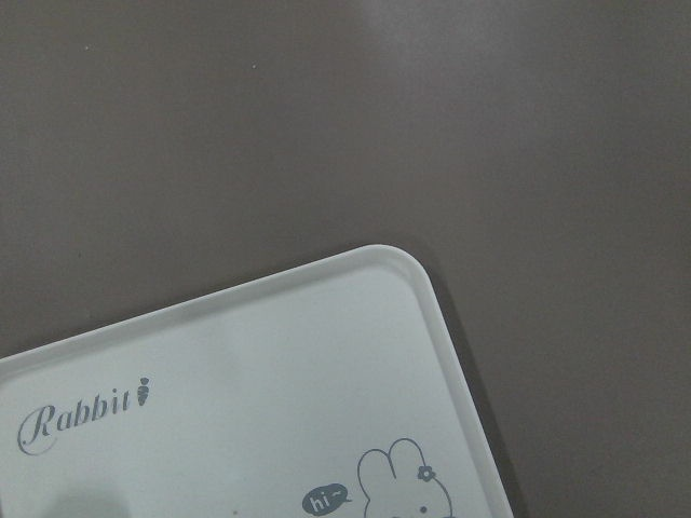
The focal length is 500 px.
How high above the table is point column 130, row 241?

It's 0.0 cm up.

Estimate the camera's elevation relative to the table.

The camera is at 33.0 cm.

